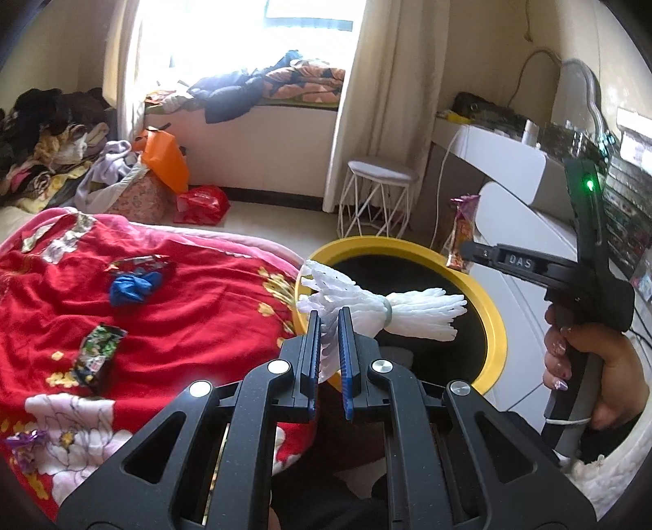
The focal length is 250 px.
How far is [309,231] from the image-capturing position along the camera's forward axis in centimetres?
139.7

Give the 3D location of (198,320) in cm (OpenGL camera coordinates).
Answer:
(-13.5, -6.5, -23.8)

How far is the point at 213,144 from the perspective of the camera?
135.5 centimetres

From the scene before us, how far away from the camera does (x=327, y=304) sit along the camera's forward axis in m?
0.141

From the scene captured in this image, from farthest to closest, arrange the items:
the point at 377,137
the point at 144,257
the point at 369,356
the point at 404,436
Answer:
1. the point at 377,137
2. the point at 144,257
3. the point at 369,356
4. the point at 404,436

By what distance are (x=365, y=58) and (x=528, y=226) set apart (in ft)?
3.318

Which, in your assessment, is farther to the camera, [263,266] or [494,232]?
[494,232]

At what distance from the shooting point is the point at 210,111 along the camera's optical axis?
3.967 feet

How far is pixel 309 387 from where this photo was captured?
7.1 centimetres

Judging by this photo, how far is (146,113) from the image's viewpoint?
1217mm

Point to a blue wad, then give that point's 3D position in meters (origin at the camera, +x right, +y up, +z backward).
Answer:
(131, 288), at (-0.214, -0.031, -0.213)

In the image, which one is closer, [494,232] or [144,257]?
[144,257]

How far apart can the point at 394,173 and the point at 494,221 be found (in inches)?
20.88

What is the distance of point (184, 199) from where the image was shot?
1.287m

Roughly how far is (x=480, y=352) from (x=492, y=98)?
1.504m

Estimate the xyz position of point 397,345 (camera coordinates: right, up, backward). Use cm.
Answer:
(13.0, -15.6, -42.6)

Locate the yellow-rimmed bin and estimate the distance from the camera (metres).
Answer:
[487,322], 0.275 metres

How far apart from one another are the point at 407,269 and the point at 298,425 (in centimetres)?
27.9

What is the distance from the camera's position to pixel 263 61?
1214 mm

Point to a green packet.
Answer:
[98,353]
